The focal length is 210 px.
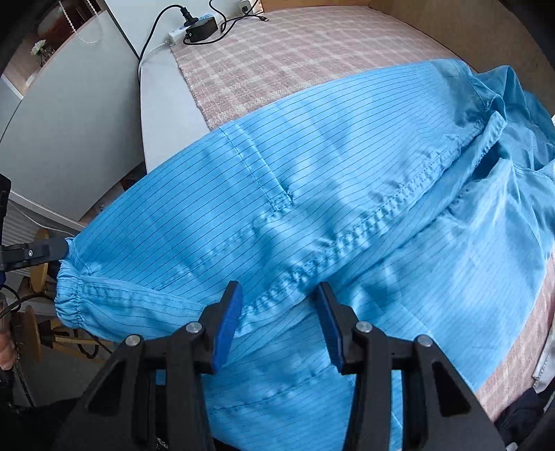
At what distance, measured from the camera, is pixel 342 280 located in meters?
0.116

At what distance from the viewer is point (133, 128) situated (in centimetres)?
45.7

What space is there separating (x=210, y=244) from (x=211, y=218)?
0.050 ft

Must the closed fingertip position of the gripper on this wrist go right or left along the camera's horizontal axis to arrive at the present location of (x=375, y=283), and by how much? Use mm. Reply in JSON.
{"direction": "right", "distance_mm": 59}

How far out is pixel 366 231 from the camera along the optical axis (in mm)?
111

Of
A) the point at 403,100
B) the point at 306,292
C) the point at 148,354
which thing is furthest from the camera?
the point at 403,100

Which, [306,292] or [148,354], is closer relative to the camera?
[148,354]

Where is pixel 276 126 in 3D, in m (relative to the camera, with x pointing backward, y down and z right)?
(-0.138, -0.073, -0.001)

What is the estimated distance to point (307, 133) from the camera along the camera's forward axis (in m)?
0.138

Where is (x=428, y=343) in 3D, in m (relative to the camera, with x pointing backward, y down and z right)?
(-0.061, 0.046, 0.061)

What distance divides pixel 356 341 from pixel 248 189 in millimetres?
101

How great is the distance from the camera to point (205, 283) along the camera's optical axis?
121 mm

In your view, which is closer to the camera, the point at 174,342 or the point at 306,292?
the point at 174,342

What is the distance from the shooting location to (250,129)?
13.7 centimetres

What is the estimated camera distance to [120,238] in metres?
0.121

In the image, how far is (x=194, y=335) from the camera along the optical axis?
0.071 meters

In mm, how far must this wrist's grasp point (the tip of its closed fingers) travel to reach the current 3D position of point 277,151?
88

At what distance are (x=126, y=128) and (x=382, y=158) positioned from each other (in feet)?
2.074

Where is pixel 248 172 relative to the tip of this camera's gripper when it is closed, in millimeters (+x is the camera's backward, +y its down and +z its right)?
(-1, -73, -19)

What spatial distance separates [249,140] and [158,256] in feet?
0.324

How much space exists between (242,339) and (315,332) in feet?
0.145

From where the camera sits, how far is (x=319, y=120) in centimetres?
14.2

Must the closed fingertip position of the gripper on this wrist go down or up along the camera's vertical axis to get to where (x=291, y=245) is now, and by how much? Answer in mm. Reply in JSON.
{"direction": "up", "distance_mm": 29}

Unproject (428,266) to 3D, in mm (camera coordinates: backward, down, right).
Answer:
(-132, 28, 116)

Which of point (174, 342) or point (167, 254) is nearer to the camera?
point (174, 342)

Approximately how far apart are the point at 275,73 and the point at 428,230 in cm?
23.0

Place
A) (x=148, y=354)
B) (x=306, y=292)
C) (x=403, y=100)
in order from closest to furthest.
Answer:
1. (x=148, y=354)
2. (x=306, y=292)
3. (x=403, y=100)
